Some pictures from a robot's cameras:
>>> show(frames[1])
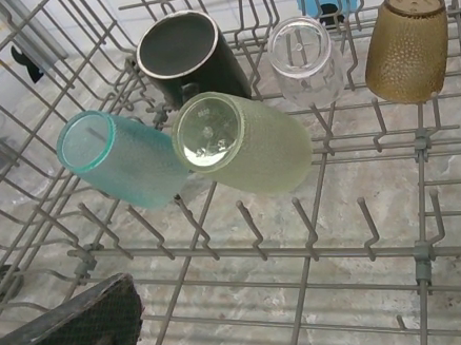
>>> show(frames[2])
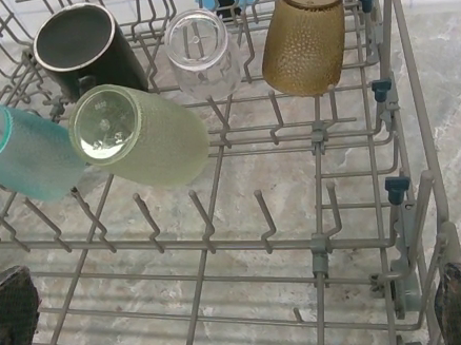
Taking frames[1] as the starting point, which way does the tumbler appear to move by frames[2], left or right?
Left
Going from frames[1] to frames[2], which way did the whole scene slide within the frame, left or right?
Left
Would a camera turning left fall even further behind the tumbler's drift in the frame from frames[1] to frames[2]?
No
